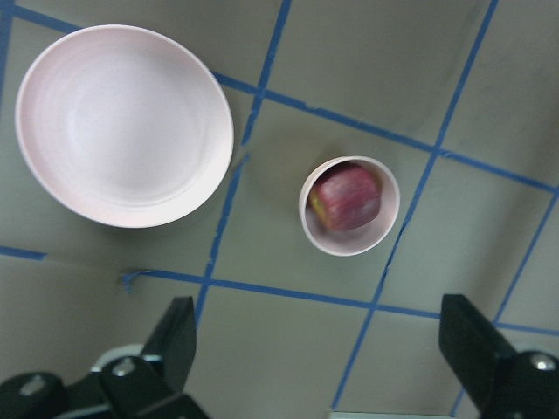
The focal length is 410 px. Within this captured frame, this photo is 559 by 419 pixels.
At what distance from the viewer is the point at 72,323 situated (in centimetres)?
47.1

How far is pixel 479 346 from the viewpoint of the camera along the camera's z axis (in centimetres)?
11.5

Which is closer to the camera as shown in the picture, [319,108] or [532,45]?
[319,108]

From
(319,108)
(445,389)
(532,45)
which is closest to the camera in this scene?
(319,108)

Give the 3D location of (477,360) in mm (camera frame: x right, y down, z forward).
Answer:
(54, 43, 116)

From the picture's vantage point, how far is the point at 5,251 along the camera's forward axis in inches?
16.81

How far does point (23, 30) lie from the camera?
37.1cm

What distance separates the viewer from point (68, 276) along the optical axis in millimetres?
453

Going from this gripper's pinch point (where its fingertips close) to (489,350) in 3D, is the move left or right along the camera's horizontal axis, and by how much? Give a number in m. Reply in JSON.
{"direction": "right", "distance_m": 0.043}

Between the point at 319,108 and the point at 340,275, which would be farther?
the point at 340,275

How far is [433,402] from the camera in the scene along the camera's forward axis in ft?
2.252

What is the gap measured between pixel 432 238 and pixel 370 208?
0.178 metres

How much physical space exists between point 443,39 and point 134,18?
345mm

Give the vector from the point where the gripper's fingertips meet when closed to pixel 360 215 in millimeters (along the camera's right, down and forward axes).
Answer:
(69, -31, 286)

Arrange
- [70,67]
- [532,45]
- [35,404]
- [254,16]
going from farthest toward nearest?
[532,45]
[254,16]
[70,67]
[35,404]

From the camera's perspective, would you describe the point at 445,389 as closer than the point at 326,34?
No

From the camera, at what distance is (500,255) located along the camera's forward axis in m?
0.621

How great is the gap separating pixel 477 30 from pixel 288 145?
0.269m

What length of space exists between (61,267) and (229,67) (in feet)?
0.931

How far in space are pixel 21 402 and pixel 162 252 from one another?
39.5 cm

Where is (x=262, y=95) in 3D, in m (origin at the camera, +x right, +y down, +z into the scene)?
(-0.026, -0.123, 0.447)

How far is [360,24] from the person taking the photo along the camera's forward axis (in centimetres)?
45.1

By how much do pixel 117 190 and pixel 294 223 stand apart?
0.681 feet

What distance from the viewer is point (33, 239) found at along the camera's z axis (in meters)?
0.430

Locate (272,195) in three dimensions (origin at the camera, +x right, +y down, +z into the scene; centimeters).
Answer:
(-1.6, -1.4, 48.9)

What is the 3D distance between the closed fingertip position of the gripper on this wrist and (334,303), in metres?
0.419

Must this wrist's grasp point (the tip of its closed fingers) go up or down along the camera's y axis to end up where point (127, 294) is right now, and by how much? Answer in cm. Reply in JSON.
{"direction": "down", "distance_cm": 6.3}
